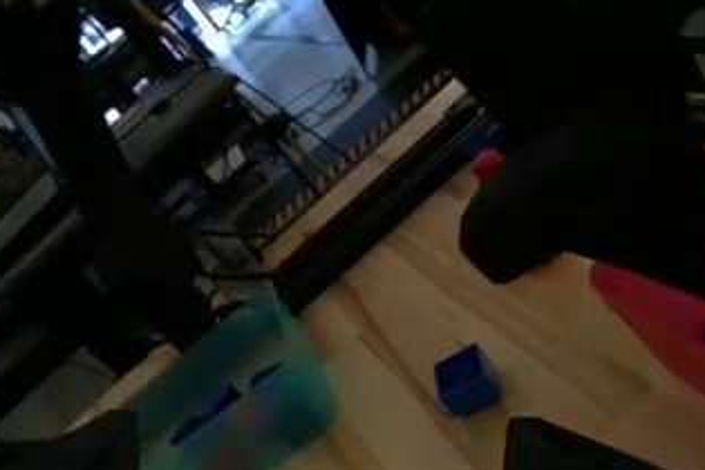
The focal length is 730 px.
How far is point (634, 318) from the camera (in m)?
0.334
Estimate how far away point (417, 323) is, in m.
0.543
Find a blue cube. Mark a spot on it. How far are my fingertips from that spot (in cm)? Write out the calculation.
Where the fingertips would meet: at (331, 440), depth ~ 10.9 cm
Blue cube: at (466, 379), depth ~ 43.1 cm
Ahead = object depth - fingertip depth = 43.1 - 10.9 = 32.2 cm
Right of the fingertips ~ 11.2 cm
Down from the fingertips ~ 1.8 cm
Total distance = sqrt(ahead**2 + right**2 + down**2) = sqrt(32.2**2 + 11.2**2 + 1.8**2) = 34.1 cm
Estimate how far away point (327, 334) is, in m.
0.623
